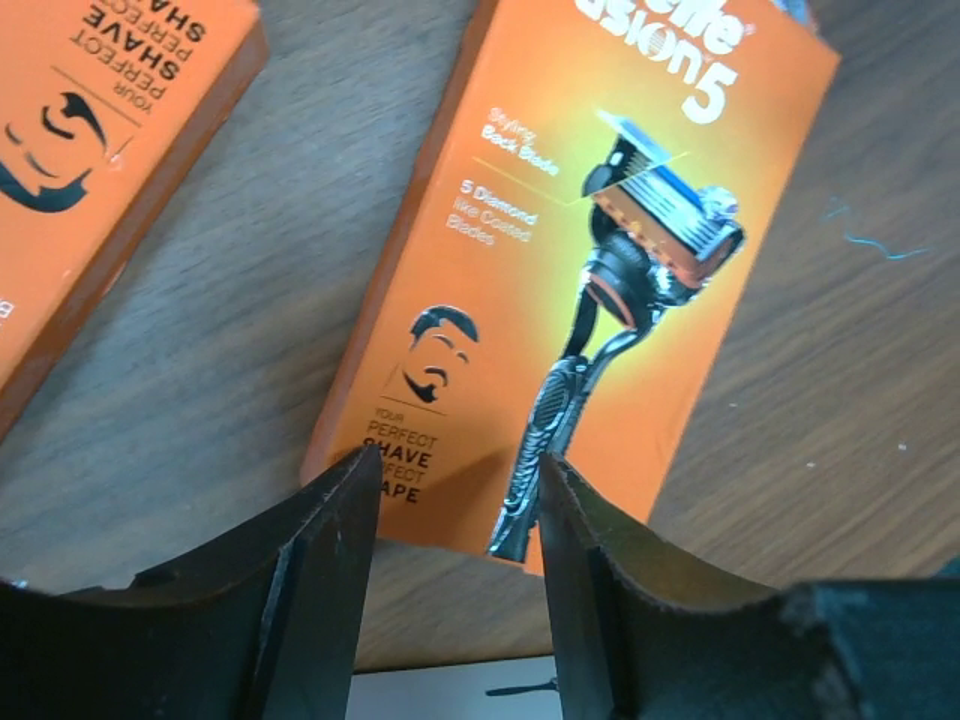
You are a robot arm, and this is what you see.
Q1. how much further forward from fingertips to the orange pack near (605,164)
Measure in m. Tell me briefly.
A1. 0.06 m along the approach axis.

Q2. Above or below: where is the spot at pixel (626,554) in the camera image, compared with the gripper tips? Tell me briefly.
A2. In the camera image, the spot at pixel (626,554) is below the gripper tips.

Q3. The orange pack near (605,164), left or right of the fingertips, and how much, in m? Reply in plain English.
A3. 0.04 m to the right to line up with the orange pack near (605,164).

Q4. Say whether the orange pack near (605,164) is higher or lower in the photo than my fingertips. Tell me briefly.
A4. The orange pack near (605,164) is higher in the photo.

